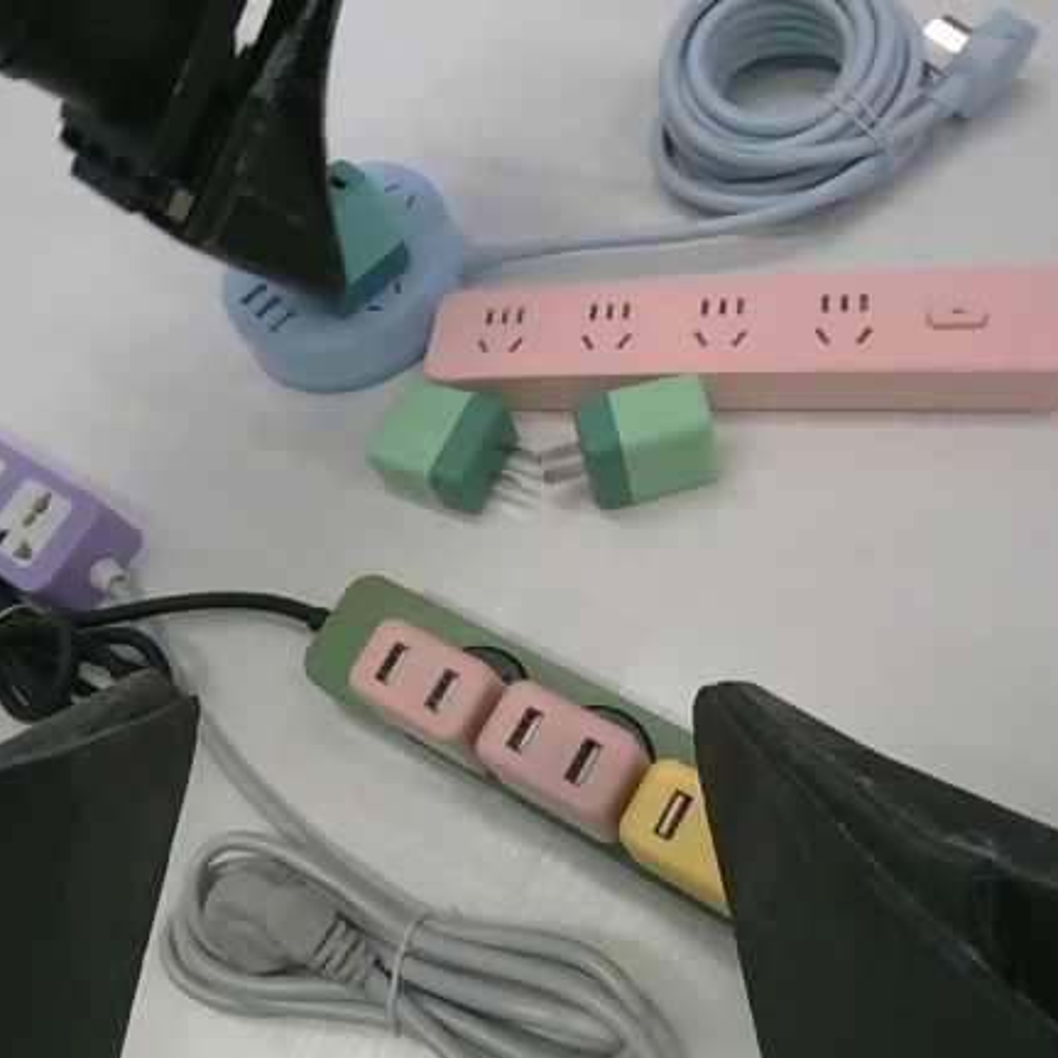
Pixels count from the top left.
Operator: On the image's horizontal axis, does the green plug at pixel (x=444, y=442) fall left or right of the pink power strip?
[A] right [B] left
Robot: [B] left
Operator: Would the gripper, opening to 3.6 inches, be too small for the green plug?
[A] Yes [B] No
Robot: [B] No
